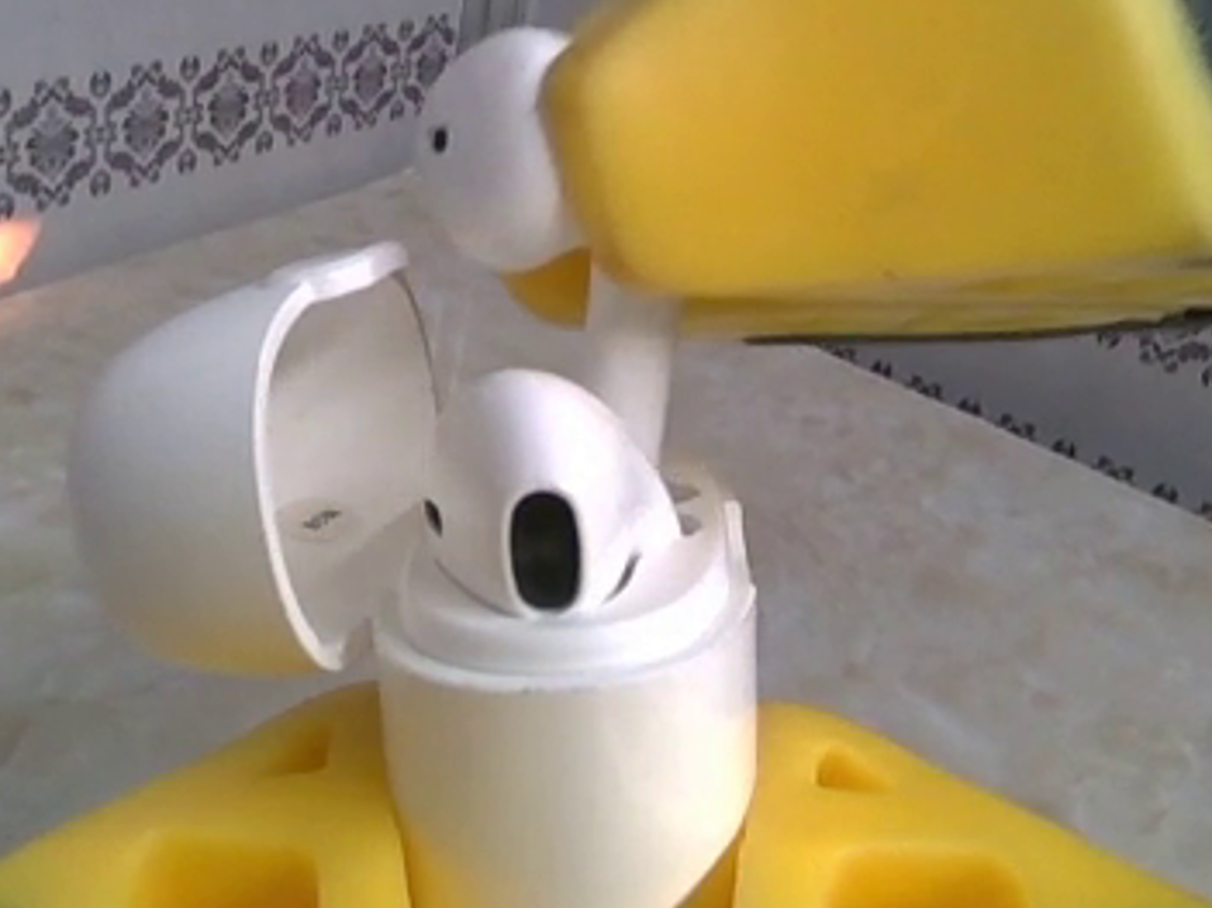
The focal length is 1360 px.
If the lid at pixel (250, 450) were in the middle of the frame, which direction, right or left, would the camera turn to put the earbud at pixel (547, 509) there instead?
right
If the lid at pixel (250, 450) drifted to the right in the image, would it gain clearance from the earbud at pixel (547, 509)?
no
